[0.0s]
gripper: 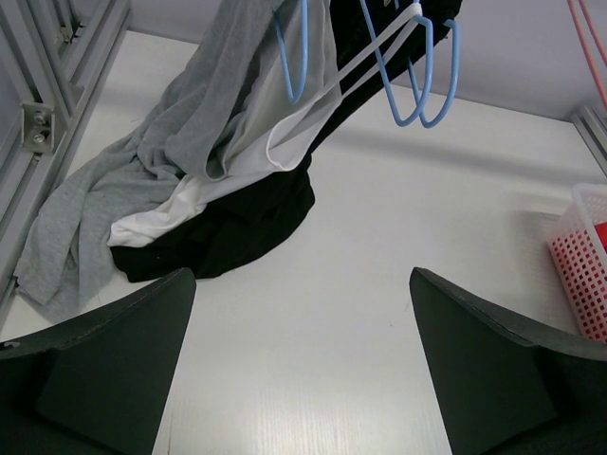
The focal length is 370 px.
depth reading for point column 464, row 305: 0.102 m
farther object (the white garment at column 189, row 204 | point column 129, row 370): the white garment at column 189, row 204
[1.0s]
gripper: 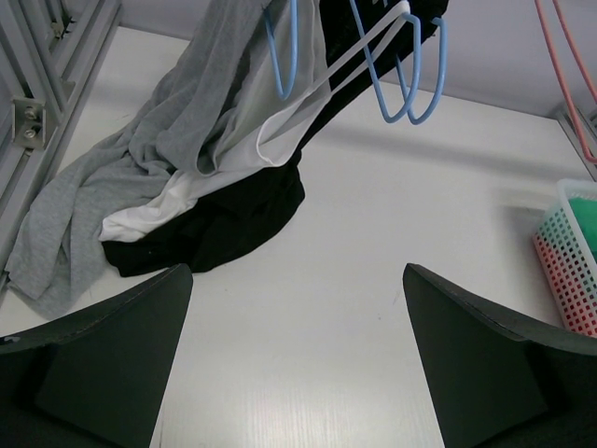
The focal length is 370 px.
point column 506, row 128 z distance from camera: 0.792 m
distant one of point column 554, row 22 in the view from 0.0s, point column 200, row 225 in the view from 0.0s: point column 554, row 22 in the view from 0.0s
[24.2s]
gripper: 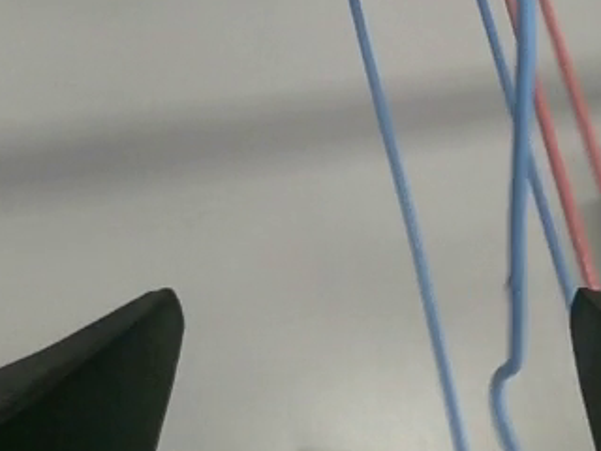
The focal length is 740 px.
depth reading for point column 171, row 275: 0.513 m
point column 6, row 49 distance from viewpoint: 0.548 m
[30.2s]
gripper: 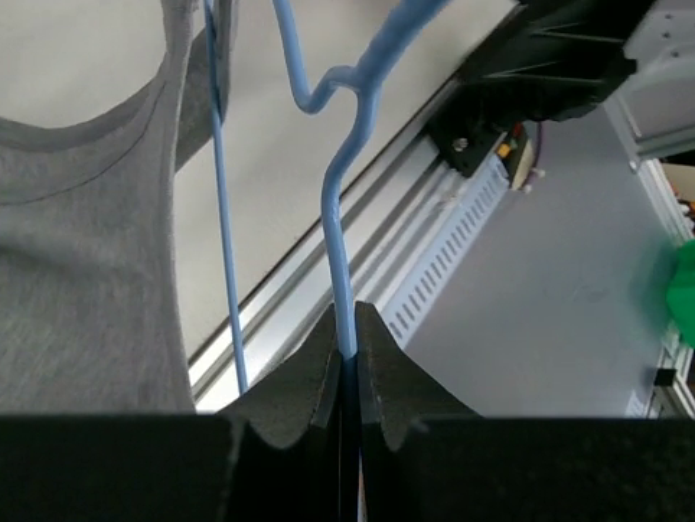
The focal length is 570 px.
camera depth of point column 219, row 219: 0.381 m
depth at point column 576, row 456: 0.032 m
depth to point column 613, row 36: 0.251 m
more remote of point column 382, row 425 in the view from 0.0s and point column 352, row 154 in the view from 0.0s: point column 352, row 154 in the view from 0.0s
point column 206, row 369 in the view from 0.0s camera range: 0.394 m
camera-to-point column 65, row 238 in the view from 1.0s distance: 0.397 m
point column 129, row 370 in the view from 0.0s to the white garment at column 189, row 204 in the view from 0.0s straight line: 0.361 m
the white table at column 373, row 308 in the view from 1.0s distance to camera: 0.481 m
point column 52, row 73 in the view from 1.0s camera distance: 0.417 m
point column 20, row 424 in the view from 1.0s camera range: 0.063 m
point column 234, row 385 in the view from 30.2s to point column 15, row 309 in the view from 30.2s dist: 0.139 m
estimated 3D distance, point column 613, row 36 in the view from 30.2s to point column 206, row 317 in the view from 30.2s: 0.278 m
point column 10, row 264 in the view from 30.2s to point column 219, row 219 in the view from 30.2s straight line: 0.129 m
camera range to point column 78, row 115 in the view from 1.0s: 0.509 m
